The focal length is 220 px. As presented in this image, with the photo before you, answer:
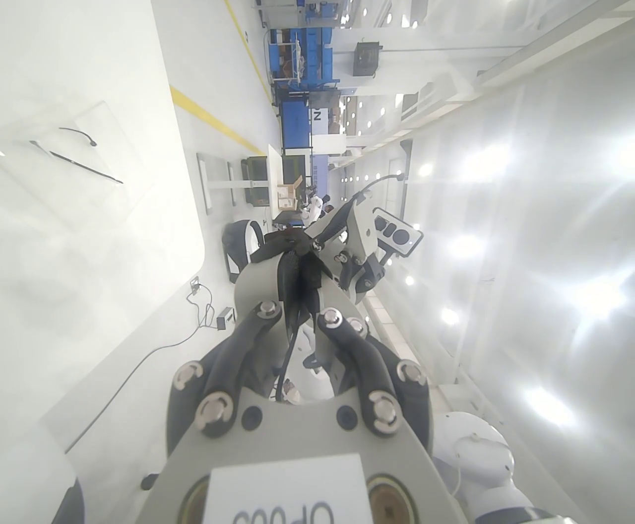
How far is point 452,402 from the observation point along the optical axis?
4.485 metres

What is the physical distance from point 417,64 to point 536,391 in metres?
5.970

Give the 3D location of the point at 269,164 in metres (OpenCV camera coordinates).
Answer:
(-0.278, -0.734, 1.702)

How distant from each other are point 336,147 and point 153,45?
6.122 m

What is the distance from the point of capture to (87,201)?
24.3cm

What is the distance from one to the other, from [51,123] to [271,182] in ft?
5.312

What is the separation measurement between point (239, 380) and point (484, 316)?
201.72 inches

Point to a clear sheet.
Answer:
(126, 148)

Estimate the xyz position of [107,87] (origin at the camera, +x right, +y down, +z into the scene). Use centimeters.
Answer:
(-24.4, -21.3, 27.3)

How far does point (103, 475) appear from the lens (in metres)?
0.956

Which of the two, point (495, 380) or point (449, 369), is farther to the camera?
point (449, 369)

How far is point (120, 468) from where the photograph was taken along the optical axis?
40.83 inches

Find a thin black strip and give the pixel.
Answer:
(289, 347)

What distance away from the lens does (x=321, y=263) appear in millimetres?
124

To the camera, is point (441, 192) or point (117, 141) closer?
point (117, 141)

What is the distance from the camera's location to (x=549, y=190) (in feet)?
10.071

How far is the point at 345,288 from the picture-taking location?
0.605 feet

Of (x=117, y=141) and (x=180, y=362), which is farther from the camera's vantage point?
(x=180, y=362)

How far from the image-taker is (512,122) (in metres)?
3.495
